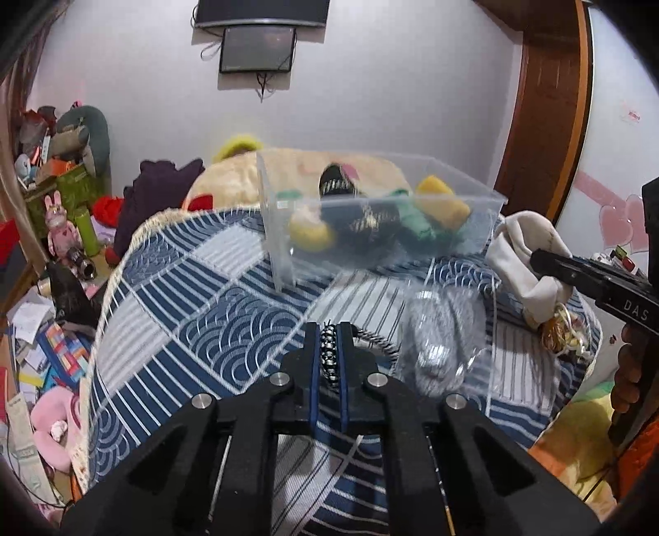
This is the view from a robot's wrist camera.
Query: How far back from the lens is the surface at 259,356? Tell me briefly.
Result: The distance from the camera to the surface at 259,356 is 15.6cm.
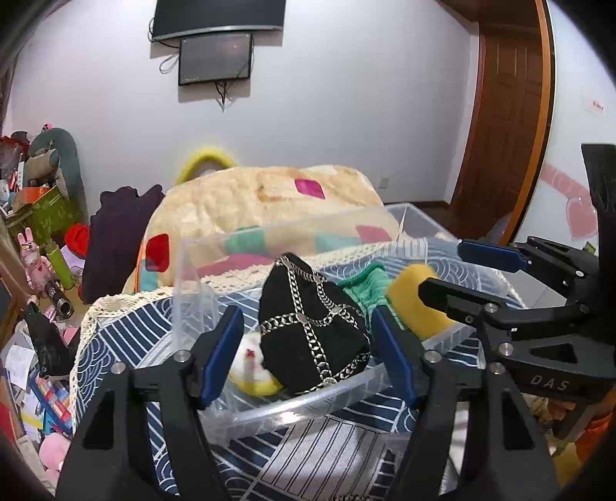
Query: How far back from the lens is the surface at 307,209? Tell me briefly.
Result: The distance from the camera to the surface at 307,209 is 57.8cm.
